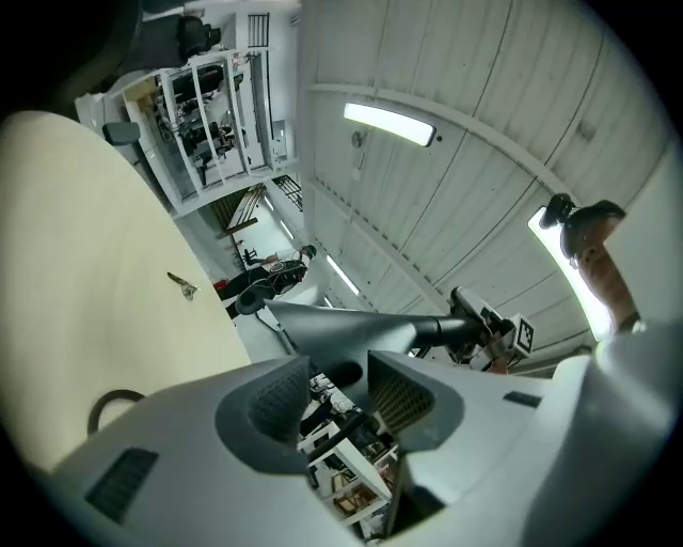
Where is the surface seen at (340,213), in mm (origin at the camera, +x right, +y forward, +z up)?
(2, 3013, 1163)

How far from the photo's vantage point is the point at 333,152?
2561 mm

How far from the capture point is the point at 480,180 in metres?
1.112

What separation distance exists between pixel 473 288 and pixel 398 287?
142.3 cm

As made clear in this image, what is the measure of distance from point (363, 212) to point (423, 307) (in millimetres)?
2010

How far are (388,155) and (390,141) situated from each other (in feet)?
0.588

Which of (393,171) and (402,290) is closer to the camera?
(393,171)

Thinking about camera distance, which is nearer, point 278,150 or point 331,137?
point 331,137

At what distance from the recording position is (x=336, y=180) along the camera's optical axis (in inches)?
114.88

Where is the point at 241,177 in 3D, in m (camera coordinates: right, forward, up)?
(-1.789, 2.406, 1.725)

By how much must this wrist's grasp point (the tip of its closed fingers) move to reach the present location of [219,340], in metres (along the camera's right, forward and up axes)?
(-0.487, 0.413, -0.212)

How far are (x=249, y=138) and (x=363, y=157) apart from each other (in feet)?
21.055

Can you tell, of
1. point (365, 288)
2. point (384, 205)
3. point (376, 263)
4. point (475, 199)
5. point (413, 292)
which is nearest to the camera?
point (475, 199)

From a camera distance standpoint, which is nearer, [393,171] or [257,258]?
[393,171]

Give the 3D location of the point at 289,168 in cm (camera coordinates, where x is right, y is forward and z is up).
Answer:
(-99.3, 275.0, 204.5)

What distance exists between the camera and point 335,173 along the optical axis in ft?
9.329

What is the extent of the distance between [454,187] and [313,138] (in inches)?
115.32

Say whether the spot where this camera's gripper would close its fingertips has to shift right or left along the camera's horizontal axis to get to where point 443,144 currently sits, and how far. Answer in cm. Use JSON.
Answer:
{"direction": "right", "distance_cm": 102.3}

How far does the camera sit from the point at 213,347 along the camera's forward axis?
454mm

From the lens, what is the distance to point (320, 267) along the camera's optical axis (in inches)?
215.45

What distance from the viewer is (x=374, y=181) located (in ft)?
7.303

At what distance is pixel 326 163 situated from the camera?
291.0cm

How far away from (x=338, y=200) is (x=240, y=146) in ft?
6.492

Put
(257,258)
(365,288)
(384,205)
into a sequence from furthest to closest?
(257,258), (365,288), (384,205)

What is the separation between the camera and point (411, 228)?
2122mm

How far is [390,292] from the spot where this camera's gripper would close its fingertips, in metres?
3.383

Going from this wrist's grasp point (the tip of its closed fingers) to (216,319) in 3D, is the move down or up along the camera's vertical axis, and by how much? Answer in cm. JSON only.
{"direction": "down", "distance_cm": 15.2}
